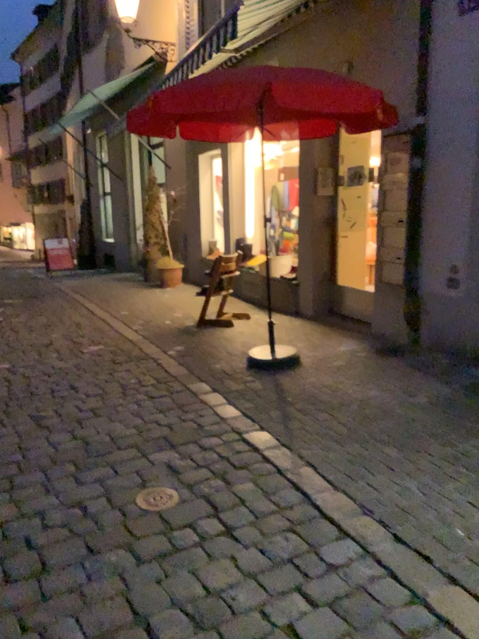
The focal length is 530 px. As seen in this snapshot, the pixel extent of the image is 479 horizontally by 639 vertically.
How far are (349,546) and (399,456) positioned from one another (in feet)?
2.42

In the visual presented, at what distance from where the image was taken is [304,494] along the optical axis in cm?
238

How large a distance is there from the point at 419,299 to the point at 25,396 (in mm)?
3095

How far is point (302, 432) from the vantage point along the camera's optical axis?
2988mm

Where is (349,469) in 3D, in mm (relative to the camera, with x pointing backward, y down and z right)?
(-2557, 755, 534)

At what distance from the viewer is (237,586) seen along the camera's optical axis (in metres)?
1.81

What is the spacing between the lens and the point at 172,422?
322 centimetres

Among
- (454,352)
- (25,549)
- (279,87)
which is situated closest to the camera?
(25,549)

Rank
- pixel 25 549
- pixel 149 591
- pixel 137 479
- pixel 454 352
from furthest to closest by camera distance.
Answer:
pixel 454 352 > pixel 137 479 > pixel 25 549 > pixel 149 591

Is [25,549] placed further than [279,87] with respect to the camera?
No

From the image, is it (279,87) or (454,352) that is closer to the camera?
(279,87)

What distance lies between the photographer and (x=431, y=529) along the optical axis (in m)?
2.08

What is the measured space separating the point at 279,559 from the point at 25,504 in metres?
1.14

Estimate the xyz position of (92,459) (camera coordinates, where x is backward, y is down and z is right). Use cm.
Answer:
(-273, 75, -75)

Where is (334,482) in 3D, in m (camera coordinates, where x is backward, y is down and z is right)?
(-2.46, 0.78, 0.44)

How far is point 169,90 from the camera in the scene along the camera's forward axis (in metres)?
3.31

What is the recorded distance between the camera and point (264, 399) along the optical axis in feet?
11.5

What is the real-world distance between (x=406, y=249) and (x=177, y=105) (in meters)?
2.22

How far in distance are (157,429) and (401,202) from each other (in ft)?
8.72

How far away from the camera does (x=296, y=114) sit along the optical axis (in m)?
3.17

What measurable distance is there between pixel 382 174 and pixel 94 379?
9.41ft

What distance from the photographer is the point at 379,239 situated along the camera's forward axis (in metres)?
4.56

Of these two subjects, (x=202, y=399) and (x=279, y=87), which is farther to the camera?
(x=202, y=399)
